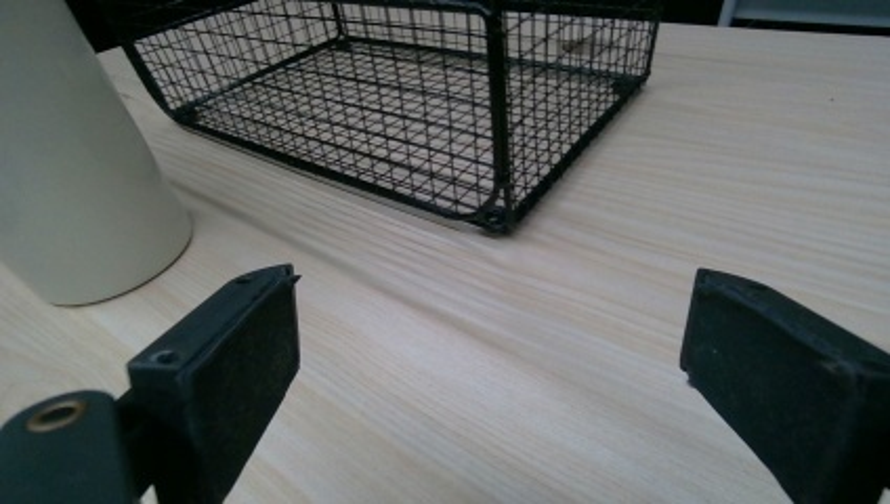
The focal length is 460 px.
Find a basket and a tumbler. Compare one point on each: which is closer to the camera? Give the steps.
Basket: at (420, 103), depth ≈ 34.5 cm
Tumbler: at (72, 166), depth ≈ 18.5 cm
Depths: 18.5 < 34.5
Closer: tumbler
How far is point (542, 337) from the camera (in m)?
0.18
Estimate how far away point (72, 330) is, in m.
0.21
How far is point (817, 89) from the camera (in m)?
0.31
